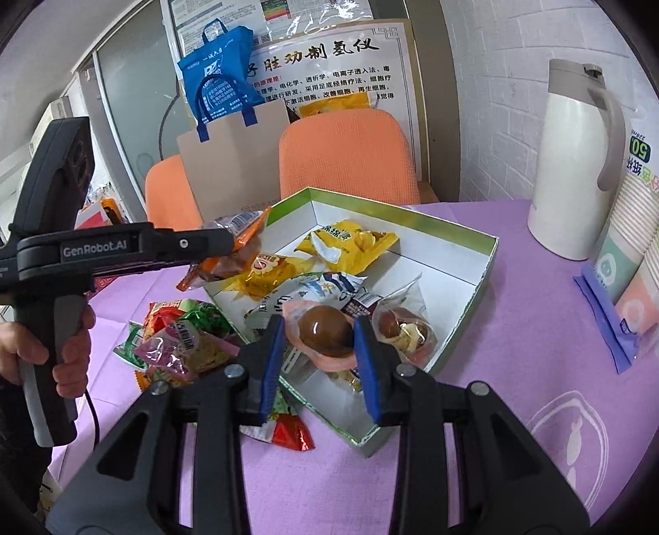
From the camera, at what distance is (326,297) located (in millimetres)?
199

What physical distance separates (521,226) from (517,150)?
0.29 m

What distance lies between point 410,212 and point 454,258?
2.71 inches

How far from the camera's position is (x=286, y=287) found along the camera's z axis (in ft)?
0.72

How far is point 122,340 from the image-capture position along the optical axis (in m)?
0.28

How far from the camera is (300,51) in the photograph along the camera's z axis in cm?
68.6

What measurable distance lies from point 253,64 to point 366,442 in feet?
3.57

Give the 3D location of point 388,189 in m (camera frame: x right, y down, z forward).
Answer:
(0.175, -0.181, 0.610)

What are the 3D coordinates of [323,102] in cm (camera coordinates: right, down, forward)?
(1.8, -58.5, 80.7)

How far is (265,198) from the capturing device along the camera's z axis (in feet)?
2.68

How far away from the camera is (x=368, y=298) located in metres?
0.23

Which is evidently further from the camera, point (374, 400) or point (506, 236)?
point (506, 236)

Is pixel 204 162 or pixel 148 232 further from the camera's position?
pixel 204 162

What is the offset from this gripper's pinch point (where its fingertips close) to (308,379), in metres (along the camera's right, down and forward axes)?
(-0.010, 0.064, 0.069)

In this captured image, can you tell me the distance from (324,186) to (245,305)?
0.44 m

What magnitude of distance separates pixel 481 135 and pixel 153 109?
1.41 meters

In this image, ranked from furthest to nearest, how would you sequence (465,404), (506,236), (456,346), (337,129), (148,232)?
(337,129) → (506,236) → (456,346) → (148,232) → (465,404)

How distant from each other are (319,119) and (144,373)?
651mm

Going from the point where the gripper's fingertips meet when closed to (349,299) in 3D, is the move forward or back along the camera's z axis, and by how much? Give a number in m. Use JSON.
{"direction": "forward", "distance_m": 0.097}

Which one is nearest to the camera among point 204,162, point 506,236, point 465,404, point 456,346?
point 465,404

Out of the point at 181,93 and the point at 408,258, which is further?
the point at 181,93

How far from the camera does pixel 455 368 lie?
0.18m

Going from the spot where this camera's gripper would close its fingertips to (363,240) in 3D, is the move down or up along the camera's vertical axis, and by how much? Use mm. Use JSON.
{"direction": "up", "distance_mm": 58}

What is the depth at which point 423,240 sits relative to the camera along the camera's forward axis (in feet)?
0.86

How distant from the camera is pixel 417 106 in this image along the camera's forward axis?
0.77m

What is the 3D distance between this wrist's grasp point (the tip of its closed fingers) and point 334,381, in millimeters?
92

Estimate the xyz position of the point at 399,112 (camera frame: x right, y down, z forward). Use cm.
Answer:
(30.1, -55.2, 79.9)
